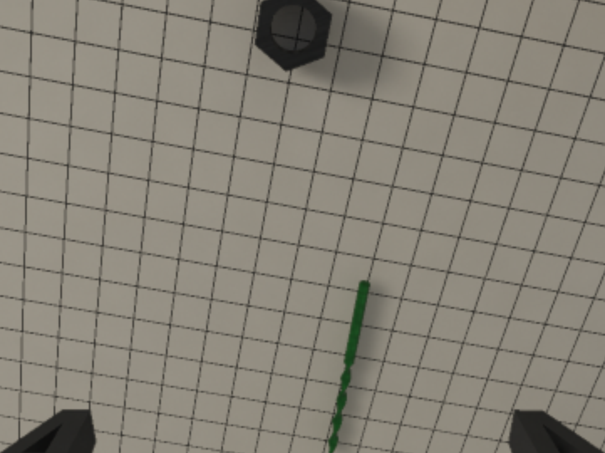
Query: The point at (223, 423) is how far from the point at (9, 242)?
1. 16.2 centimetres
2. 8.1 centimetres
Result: 2
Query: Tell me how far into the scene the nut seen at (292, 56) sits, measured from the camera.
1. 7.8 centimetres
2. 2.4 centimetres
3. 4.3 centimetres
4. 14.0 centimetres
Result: 4
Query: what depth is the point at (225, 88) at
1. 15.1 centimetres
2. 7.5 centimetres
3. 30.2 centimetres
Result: 1
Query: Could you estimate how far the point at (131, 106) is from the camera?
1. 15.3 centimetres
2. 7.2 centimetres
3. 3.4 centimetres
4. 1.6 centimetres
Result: 1
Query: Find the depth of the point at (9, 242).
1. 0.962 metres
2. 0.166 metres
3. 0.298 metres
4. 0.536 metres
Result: 2
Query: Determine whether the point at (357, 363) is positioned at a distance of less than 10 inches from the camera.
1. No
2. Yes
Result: 2
